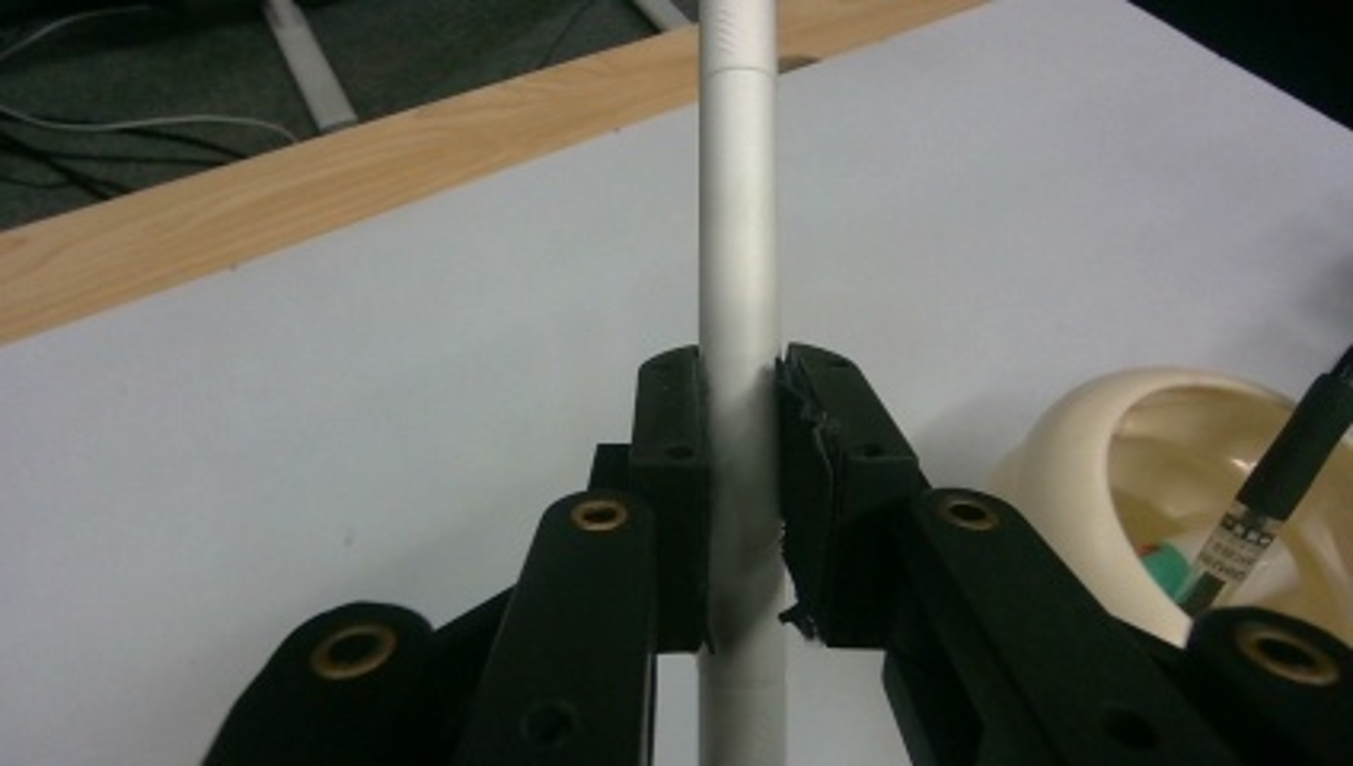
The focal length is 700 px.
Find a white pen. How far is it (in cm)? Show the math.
Position in the image: (735, 240)
Endpoints: (703, 383), (773, 383)
Apparent size = 773 - 703 = 70 px
True size ≈ 1.0 cm
Distance from the camera = focal length × true size / apparent size = 700 × 1.0 / 70 = 10.0 cm
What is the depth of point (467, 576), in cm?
24.0
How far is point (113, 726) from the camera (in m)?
0.208
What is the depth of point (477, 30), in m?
1.508
